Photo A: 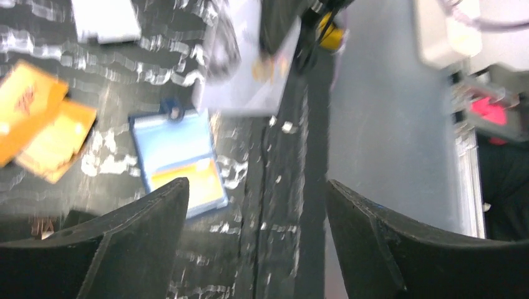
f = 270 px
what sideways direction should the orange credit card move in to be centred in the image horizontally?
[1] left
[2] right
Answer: [2]
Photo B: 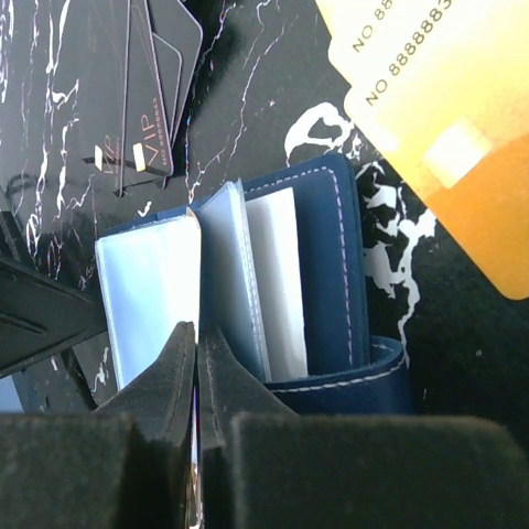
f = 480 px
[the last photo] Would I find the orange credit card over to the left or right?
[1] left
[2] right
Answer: [2]
